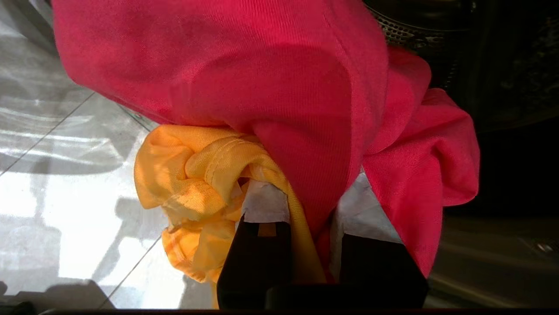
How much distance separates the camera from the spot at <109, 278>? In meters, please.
Close to 0.603 m.
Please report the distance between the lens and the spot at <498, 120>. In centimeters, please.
It's about 41.6 cm away.
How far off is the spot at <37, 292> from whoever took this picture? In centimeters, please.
Depth: 56.5 cm.
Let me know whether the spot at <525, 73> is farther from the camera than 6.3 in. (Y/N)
Y.
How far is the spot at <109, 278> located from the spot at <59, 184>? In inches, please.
roughly 9.2 in
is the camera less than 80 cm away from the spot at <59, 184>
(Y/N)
Y.
